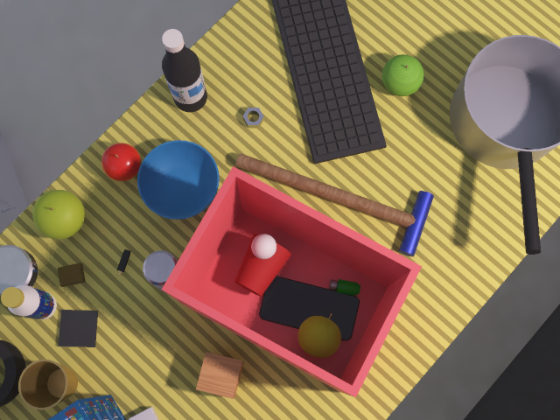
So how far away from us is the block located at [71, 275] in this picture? 3.9 ft
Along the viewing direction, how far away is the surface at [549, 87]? 4.2 ft
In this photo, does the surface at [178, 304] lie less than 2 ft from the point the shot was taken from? no
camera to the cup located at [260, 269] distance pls 3.8 ft
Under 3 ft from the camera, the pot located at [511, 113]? no
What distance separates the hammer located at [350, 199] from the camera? 4.0 ft
